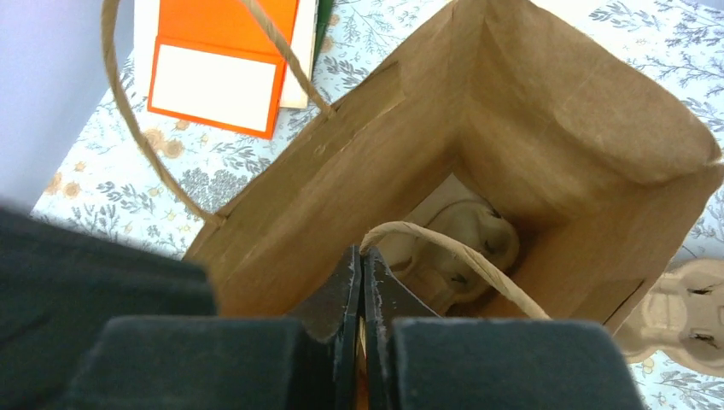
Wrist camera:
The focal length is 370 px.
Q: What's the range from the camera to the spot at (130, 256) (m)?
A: 0.081 m
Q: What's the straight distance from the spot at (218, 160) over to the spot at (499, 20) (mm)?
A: 434 mm
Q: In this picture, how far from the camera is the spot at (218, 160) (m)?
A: 0.518 m
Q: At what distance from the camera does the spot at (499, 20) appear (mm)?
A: 182 mm
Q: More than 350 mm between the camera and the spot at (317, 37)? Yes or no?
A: Yes
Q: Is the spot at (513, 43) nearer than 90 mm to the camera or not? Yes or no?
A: No
